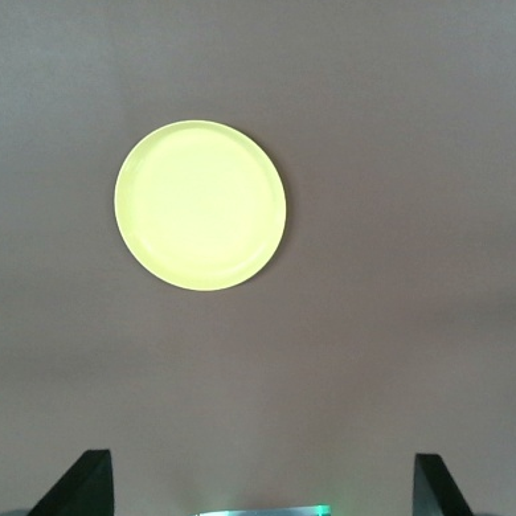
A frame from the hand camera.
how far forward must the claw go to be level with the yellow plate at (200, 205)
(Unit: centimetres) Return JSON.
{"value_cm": 41.8}
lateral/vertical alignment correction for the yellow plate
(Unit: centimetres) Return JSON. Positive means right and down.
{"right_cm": -9.8, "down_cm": -9.4}
